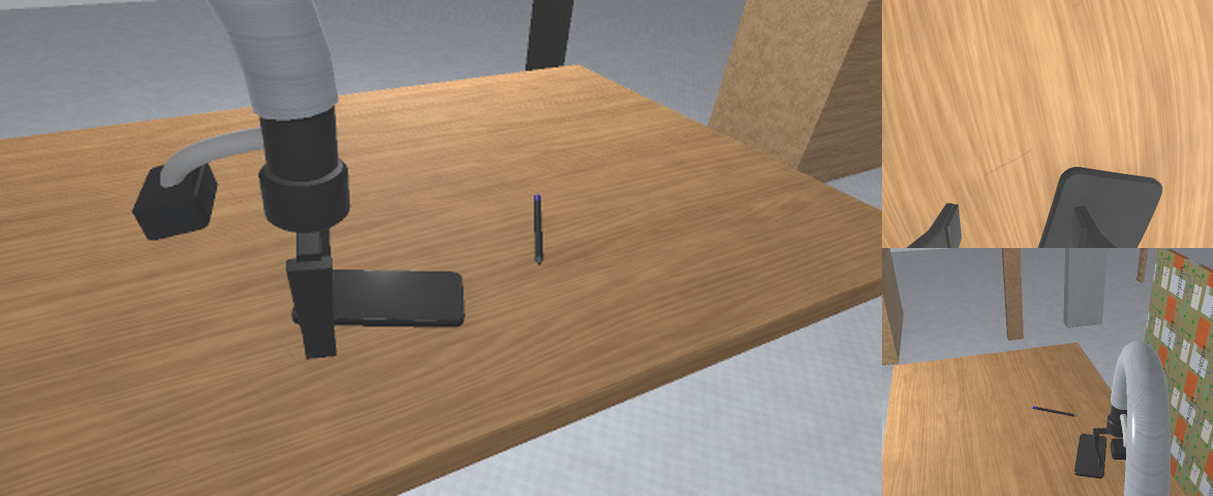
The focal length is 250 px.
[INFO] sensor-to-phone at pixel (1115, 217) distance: 147mm
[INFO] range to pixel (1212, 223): 175mm
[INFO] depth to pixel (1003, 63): 128mm
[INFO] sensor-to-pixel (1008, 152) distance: 138mm
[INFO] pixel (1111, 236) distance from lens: 150mm
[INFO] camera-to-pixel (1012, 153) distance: 138mm
